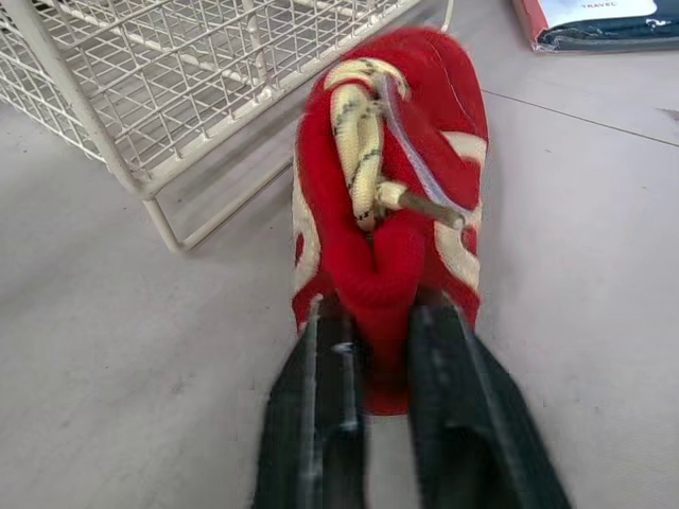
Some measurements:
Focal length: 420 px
which farther the spot at (195, 383) or the spot at (225, 129)	spot at (225, 129)
the spot at (447, 347) range from camera (centimeters)	6.7
point-to-point distance the spot at (195, 383)–the spot at (541, 340) (centimeters)	10.6
which farther the spot at (540, 266) or the spot at (297, 250)	spot at (540, 266)
